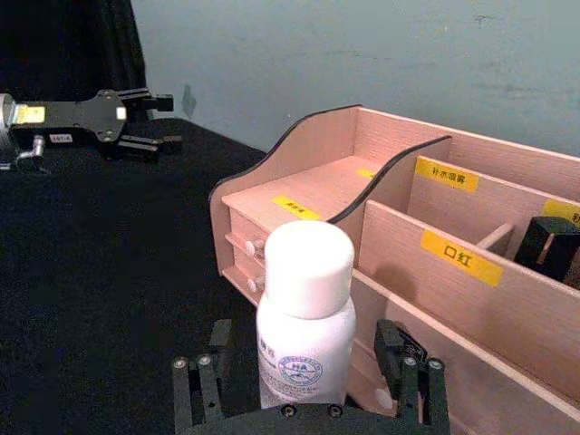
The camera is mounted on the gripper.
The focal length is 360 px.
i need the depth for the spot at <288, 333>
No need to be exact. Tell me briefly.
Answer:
14 cm, roughly.
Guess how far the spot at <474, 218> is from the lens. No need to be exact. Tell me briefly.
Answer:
26 cm, roughly.
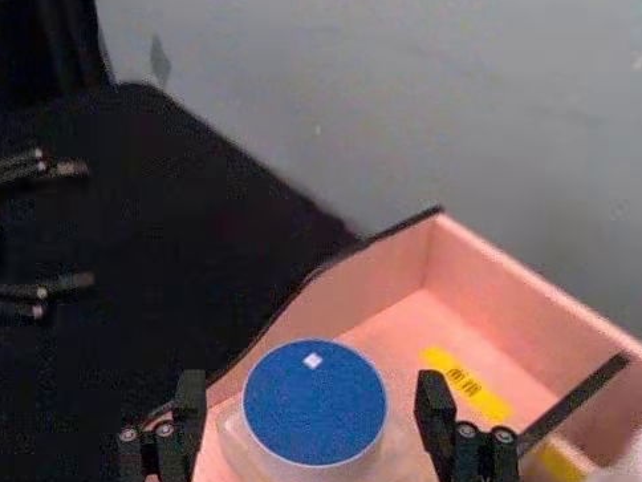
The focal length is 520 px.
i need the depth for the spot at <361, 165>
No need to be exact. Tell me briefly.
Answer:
45 cm, roughly.
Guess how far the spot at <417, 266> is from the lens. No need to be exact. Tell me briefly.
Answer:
30 cm, roughly.
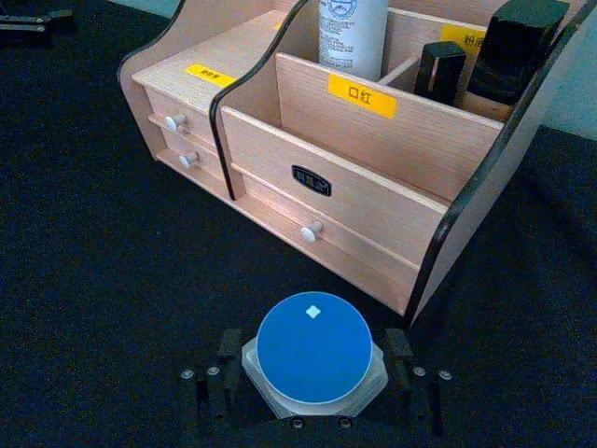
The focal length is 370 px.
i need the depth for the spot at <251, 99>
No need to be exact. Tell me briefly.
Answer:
26 cm, roughly.
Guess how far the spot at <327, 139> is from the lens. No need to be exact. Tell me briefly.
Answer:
28 cm, roughly.
